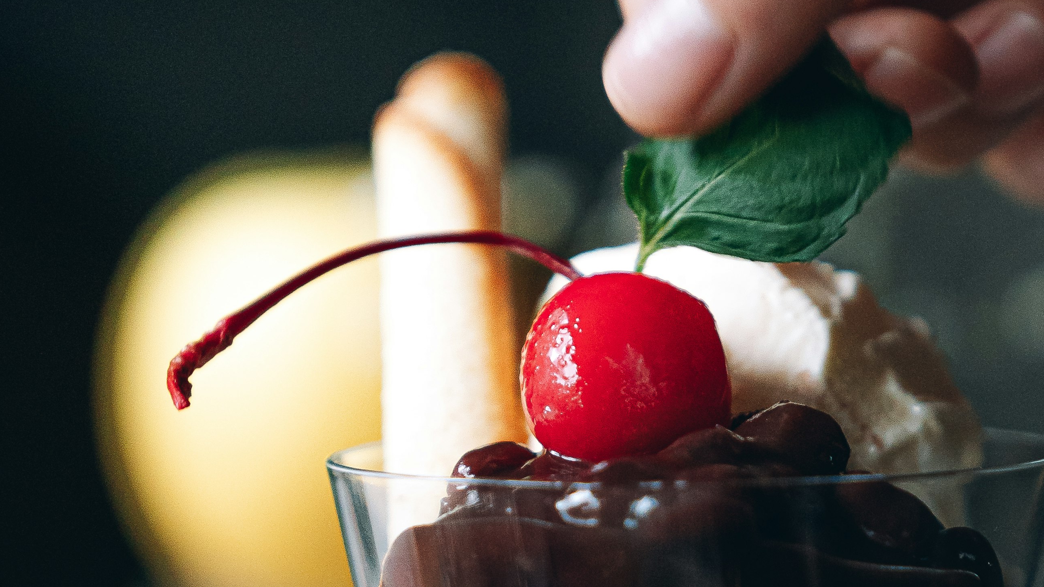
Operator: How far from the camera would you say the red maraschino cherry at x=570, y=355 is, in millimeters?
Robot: It's about 307 millimeters away.
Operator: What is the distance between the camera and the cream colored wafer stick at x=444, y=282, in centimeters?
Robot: About 33.8 centimeters from the camera.
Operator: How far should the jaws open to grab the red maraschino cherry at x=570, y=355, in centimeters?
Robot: My estimate is 2.1 centimeters.
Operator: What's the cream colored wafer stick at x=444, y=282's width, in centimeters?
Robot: 1.4 centimeters or so.
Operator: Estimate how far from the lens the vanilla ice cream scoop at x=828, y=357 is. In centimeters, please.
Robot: 32.7 centimeters or so.
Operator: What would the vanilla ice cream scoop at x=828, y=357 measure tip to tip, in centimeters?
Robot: It's about 4.8 centimeters long.
